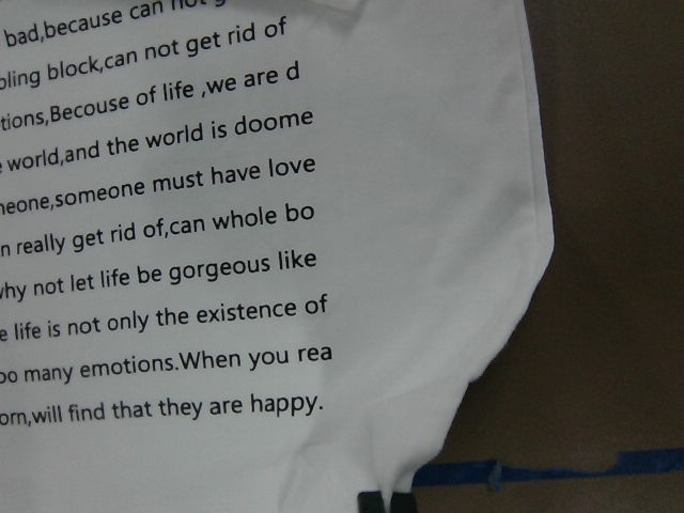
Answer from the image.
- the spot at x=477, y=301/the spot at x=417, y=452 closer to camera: The spot at x=417, y=452.
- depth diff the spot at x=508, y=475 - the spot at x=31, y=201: -41 millimetres.
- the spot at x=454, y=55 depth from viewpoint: 224 millimetres.
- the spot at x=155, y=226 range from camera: 249 millimetres.
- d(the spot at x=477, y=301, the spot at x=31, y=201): 234 millimetres.
